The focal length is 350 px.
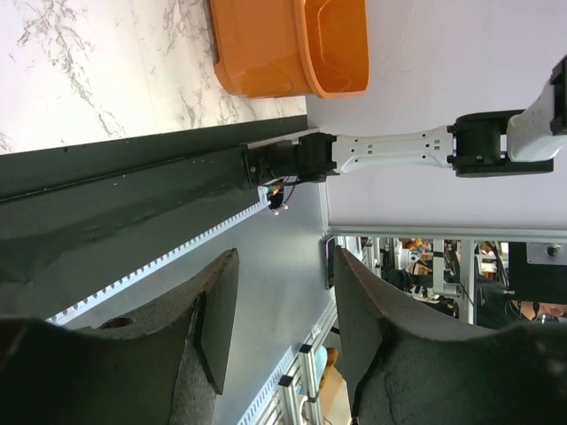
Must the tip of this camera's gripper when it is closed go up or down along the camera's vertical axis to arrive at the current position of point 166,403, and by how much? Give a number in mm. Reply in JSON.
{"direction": "down", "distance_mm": 18}

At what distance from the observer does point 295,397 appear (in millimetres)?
768

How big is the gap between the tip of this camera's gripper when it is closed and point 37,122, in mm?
304

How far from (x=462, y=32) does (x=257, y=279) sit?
27.45 inches

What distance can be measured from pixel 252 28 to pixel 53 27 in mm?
249

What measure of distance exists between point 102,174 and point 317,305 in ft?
2.306

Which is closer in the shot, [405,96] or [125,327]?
[125,327]

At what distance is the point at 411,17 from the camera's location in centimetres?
79.1

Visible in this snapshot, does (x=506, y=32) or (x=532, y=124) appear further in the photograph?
(x=506, y=32)

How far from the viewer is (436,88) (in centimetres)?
81.6

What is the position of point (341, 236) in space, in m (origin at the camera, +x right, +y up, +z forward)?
(0.164, -0.072, 1.081)

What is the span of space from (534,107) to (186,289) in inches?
17.02

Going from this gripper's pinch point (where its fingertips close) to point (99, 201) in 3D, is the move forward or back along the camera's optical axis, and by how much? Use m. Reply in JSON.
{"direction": "forward", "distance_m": 0.223}

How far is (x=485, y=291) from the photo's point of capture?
3.263 ft

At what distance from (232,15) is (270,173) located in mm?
279

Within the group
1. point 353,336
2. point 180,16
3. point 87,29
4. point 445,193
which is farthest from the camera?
point 445,193

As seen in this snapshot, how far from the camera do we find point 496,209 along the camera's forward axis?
0.835 meters

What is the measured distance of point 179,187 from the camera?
0.479 m

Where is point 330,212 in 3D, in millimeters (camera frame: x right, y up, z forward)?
(124, 3, 1021)

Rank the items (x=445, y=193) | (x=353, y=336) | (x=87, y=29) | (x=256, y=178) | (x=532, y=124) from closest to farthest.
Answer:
(x=353, y=336) → (x=87, y=29) → (x=532, y=124) → (x=256, y=178) → (x=445, y=193)

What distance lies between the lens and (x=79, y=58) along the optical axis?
35.3 cm

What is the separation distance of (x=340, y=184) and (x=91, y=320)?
0.738 meters

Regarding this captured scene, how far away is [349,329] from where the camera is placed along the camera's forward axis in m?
0.109

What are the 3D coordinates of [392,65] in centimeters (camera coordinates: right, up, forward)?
(25.1, 36.0, 83.9)

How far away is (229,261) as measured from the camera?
0.420 feet

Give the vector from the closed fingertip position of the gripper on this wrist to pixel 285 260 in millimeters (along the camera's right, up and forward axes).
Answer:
(-5, -86, 630)

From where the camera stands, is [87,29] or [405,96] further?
[405,96]
